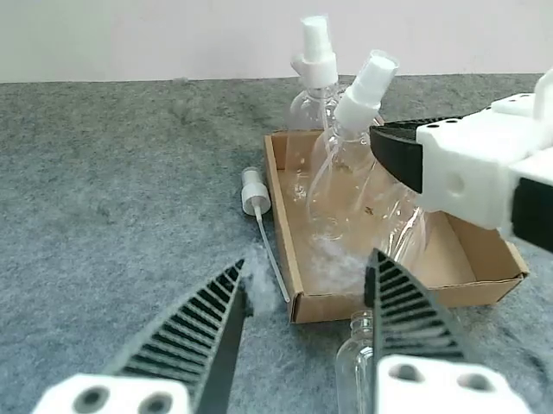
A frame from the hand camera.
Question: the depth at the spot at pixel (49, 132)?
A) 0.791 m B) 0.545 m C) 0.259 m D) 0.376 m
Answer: D)

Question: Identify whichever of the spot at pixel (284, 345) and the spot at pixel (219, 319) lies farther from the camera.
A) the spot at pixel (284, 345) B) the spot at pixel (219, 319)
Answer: A)

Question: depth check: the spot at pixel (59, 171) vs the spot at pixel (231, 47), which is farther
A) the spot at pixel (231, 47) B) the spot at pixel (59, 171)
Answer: A)

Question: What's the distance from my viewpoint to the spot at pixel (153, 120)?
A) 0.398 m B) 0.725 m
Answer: A)

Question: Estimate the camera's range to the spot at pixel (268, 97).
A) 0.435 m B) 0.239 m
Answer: A)

